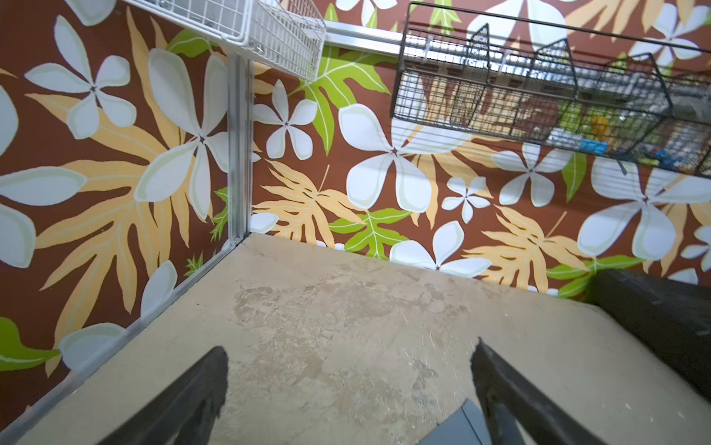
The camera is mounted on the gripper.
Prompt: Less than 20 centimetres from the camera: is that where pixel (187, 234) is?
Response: No.

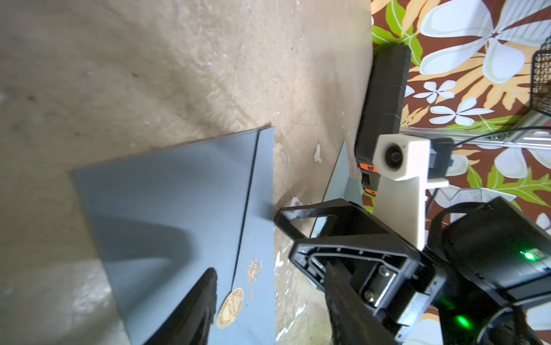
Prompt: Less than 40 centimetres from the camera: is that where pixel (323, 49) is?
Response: Yes.

